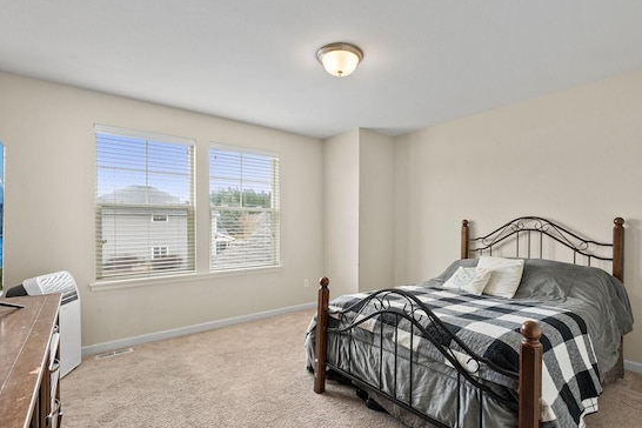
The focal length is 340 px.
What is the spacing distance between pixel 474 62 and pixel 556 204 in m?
1.55

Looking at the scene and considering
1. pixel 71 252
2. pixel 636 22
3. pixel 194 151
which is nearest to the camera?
pixel 636 22

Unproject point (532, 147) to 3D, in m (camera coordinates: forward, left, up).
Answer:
(3.26, -2.08, 0.65)

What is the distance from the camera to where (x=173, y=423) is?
6.86 ft

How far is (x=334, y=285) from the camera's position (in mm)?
4666

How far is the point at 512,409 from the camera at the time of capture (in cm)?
141

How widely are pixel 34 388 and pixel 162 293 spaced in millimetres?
2715

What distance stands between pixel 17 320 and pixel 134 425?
0.92m

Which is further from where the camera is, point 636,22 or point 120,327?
point 120,327

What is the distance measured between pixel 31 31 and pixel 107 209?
155cm

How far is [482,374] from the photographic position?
1.53 meters

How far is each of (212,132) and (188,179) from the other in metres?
0.61

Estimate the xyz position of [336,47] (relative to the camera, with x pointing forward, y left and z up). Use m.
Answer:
(2.35, -0.12, 1.12)

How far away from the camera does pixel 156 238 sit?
365 centimetres

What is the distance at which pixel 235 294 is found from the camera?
13.5ft

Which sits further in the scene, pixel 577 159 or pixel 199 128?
pixel 199 128

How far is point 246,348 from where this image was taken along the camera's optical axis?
328 centimetres

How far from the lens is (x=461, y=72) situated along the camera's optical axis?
2.74 metres

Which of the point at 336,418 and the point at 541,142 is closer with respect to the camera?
the point at 336,418

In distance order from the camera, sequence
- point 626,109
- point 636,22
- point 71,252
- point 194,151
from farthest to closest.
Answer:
point 194,151 > point 71,252 > point 626,109 > point 636,22

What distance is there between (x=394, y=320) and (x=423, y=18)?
72.0 inches

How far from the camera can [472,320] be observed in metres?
1.89

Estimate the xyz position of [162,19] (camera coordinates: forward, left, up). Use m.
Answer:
(2.17, 0.95, 1.17)
